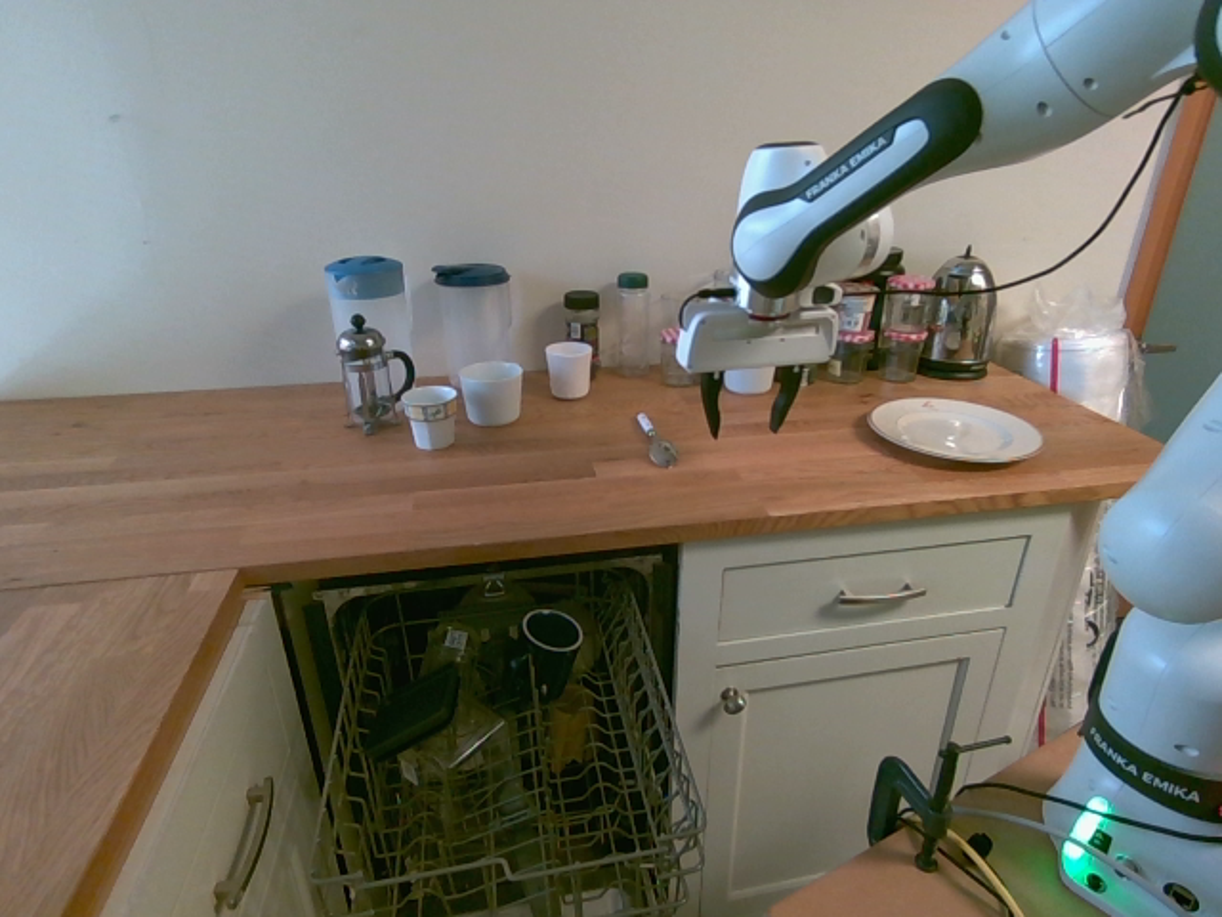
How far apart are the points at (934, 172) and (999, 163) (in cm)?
5.4
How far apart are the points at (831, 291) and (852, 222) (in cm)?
22.9
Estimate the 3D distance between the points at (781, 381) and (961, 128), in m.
0.411
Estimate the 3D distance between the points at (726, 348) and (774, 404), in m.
0.126
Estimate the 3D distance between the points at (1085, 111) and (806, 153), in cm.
27.6
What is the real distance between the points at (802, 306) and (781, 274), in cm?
17.6
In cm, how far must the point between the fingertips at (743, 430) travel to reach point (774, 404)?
5.2
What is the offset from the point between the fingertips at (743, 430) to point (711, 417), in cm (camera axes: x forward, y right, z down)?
-3.6, -4.7, -1.5
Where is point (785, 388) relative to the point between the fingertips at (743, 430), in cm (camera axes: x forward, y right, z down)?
-3.0, 4.8, -5.2
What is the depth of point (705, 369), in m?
0.924
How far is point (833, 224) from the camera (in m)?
0.671
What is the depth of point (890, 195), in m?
0.636
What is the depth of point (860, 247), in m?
0.754
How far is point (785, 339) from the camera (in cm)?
92.0
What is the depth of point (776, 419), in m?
0.988
